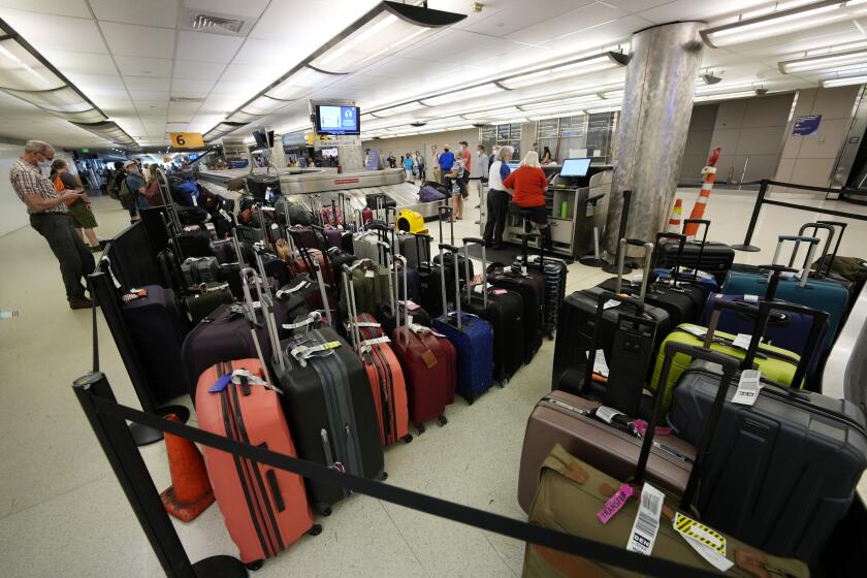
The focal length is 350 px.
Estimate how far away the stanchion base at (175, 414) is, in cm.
238.1
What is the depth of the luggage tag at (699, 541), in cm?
94.2
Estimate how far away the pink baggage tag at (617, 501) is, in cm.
103.7
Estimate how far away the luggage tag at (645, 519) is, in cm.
98.3
